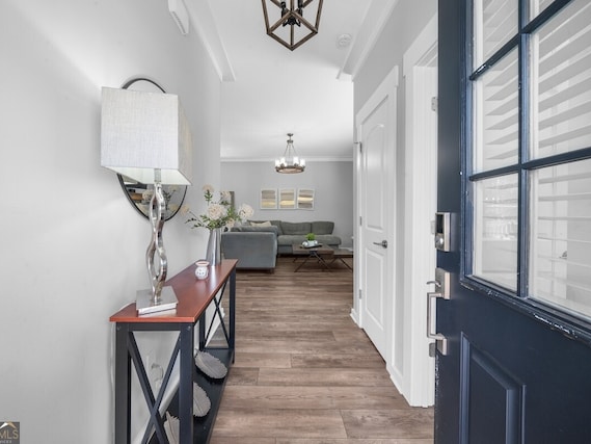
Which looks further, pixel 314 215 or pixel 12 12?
pixel 314 215

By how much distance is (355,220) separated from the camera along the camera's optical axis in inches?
118

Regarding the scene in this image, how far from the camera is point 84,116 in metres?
0.98

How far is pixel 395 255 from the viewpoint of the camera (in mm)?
2020

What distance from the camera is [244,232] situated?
5.57 meters

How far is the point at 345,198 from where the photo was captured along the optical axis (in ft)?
27.7

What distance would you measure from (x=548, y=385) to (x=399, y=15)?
7.10 ft

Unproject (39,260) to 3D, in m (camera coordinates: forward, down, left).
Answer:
(0.81, 0.11, 0.74)

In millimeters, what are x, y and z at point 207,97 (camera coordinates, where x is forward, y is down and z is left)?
(2486, -1083, 771)

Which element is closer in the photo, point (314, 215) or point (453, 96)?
point (453, 96)

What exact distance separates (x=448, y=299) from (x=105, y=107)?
3.90 feet

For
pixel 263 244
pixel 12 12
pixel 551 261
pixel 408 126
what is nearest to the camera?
pixel 551 261

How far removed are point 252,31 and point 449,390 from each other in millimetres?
2748

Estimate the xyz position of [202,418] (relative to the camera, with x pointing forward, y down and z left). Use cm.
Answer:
(152, 104, 50)

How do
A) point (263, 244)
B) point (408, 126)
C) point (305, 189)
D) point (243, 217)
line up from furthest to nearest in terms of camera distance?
point (305, 189), point (263, 244), point (243, 217), point (408, 126)

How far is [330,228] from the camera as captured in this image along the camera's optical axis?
8.17 metres

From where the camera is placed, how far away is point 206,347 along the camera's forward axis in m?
2.30

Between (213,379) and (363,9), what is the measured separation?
2835mm

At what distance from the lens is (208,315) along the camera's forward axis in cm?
274

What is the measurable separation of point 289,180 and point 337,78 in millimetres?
5182

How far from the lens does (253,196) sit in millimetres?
8383

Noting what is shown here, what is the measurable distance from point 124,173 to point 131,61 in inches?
22.5

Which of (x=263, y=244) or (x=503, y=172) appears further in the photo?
(x=263, y=244)
